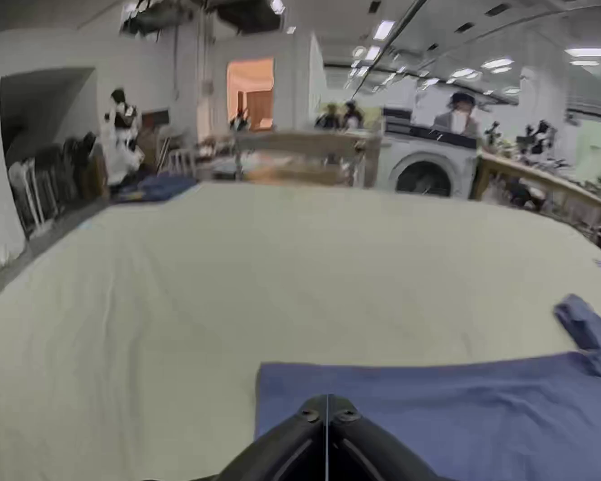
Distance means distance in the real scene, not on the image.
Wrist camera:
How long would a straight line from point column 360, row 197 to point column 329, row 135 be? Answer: Best guess: 28.5 inches.
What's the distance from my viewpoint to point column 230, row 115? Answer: Close to 230.6 inches.
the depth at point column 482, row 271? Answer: The depth is 15.8 inches.
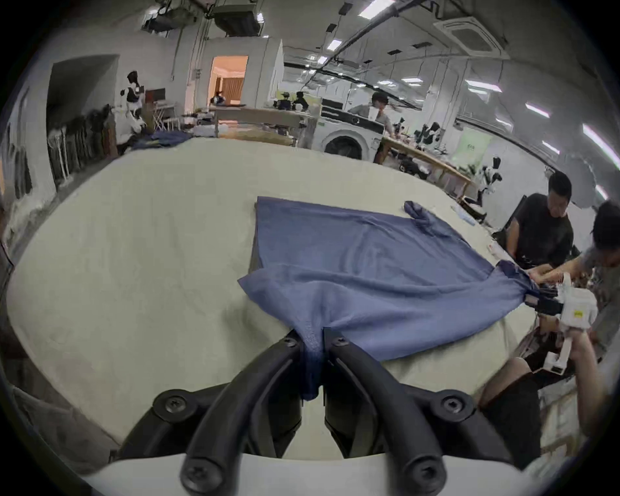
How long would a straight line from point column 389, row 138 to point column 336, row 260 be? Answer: Best guess: 67.5 inches.
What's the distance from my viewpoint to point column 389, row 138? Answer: Close to 55.9 inches.
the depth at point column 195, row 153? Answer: The depth is 22.5 inches.
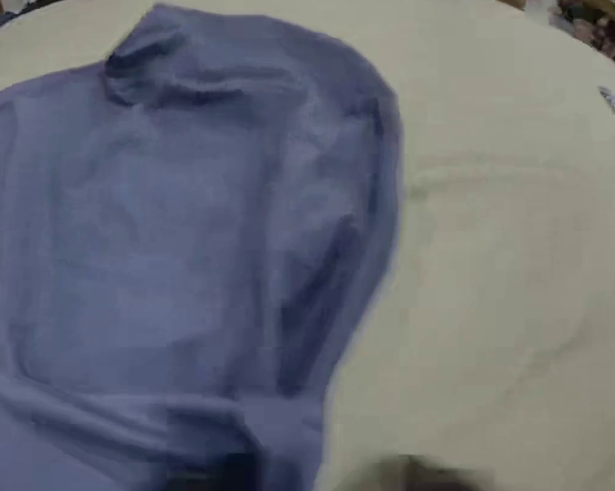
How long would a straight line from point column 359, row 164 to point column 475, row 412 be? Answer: Best guess: 5.5 inches.
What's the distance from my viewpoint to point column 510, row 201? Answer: Close to 7.3 inches.
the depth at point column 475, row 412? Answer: The depth is 4.5 inches.
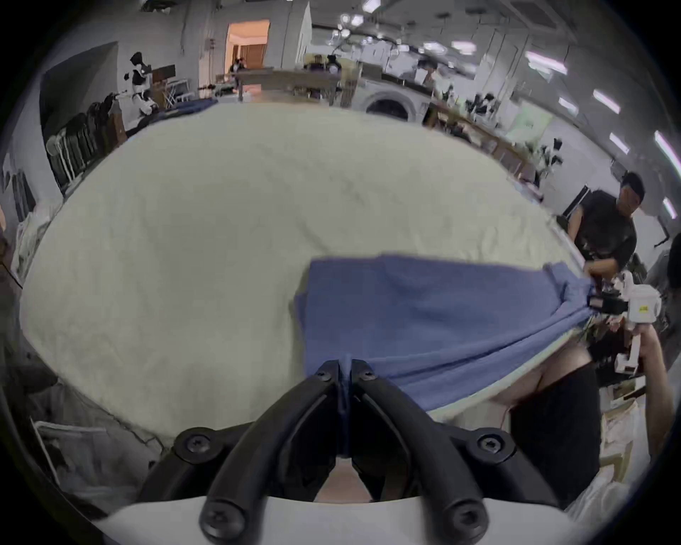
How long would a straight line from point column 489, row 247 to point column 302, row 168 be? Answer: Best guess: 13.7 inches.
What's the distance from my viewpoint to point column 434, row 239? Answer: Close to 10.2 inches.
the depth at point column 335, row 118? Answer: The depth is 22.7 inches.
